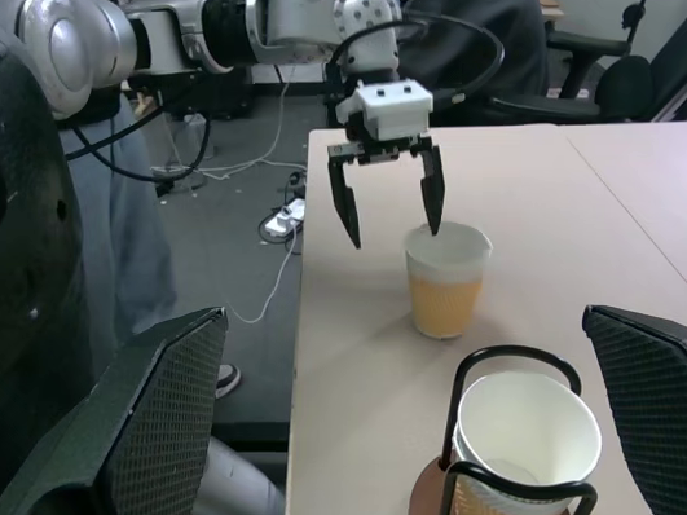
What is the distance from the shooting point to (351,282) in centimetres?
50.6

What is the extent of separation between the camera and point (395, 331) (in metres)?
0.453

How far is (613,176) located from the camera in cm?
66.8

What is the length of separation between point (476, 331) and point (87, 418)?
0.417 metres

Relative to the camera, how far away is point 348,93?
41.5 cm

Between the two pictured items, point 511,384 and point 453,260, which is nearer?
point 511,384

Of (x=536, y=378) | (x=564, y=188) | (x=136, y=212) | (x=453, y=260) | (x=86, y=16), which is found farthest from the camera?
(x=136, y=212)

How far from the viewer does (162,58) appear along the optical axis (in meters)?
0.449

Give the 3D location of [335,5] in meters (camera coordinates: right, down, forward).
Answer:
(-0.006, -0.199, 0.405)

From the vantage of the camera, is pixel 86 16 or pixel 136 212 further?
pixel 136 212

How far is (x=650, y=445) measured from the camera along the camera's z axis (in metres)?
0.081

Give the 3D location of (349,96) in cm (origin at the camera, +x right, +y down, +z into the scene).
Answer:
(0.6, -12.9, 41.1)

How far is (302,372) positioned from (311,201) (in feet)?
0.835

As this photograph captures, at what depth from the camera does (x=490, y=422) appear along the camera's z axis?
0.937 feet

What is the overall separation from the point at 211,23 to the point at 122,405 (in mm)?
445

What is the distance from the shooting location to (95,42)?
374 millimetres

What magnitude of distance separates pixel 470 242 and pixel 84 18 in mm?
335

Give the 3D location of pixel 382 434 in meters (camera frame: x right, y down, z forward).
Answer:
(0.029, 0.131, 0.374)

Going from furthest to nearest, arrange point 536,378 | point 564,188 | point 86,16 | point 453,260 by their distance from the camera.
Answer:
1. point 564,188
2. point 453,260
3. point 86,16
4. point 536,378

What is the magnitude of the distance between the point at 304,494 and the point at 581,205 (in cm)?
47.6

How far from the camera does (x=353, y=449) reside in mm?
365

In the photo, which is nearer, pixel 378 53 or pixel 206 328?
pixel 206 328

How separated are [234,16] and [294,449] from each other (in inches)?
13.98
